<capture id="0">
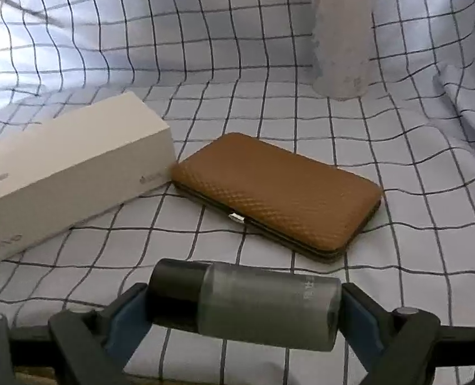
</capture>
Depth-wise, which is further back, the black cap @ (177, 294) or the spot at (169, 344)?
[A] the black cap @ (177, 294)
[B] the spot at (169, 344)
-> B
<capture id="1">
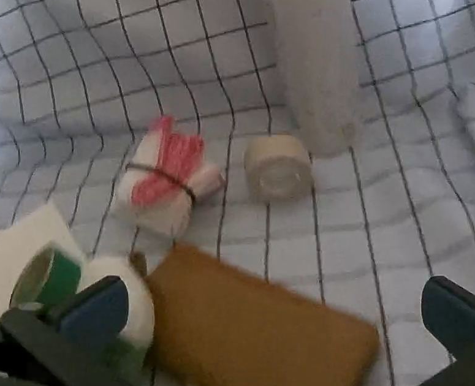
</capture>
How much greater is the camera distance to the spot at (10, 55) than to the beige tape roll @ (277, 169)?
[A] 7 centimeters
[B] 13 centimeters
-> A
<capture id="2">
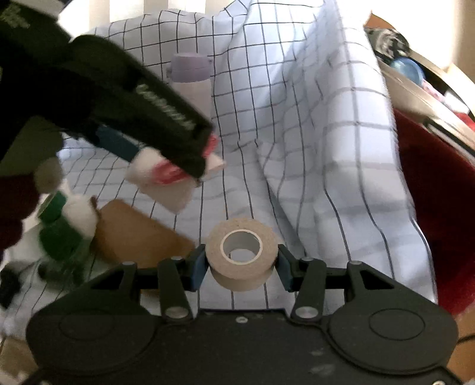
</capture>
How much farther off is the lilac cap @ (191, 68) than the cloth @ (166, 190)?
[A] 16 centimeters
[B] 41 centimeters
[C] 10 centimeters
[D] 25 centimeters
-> C
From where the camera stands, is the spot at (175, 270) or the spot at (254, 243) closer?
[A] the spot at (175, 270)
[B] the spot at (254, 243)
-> A
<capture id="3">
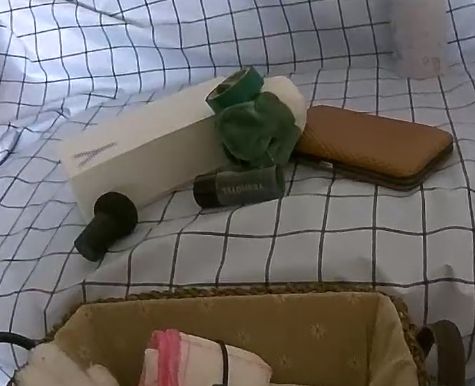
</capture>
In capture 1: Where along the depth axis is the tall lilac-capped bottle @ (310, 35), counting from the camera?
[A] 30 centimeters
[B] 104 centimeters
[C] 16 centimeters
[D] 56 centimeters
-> A
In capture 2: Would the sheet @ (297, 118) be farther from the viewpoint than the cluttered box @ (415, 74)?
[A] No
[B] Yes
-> B
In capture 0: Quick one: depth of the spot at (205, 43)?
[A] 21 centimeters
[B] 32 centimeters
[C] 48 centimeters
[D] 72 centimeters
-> C
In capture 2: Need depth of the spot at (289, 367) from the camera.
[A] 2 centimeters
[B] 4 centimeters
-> B
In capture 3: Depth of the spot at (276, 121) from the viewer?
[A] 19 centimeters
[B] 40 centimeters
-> B
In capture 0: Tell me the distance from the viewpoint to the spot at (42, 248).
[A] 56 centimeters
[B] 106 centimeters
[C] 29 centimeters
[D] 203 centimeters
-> C
